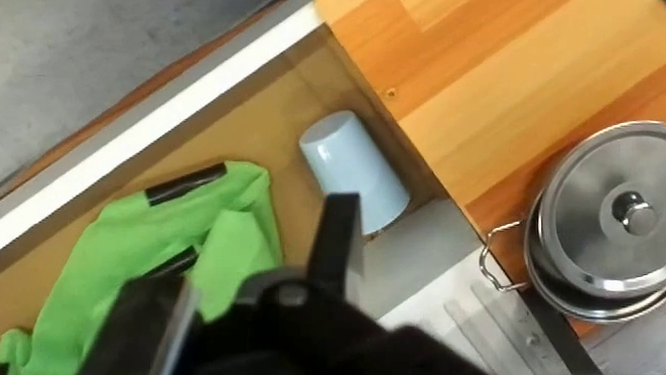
[request] Find the distance between the spot at [328, 147] and the camera. Answer in inches.
[reply] ~16.9 inches
[request] Is the lid near [591, 230] less than 31 inches from the camera? Reply YES or NO.
[reply] YES
[request] Determine the distance from the pot near [584, 303] to the spot at [468, 270]. Answer in inches.
[reply] ~2.5 inches
[request] Of the spot at [225, 223] and the spot at [385, 334], which one is farther from the camera?
[reply] The spot at [225, 223]
[request] The spot at [120, 337] vs the pot near [584, 303]: is the first one farther from the camera? Reply YES or NO.
[reply] NO
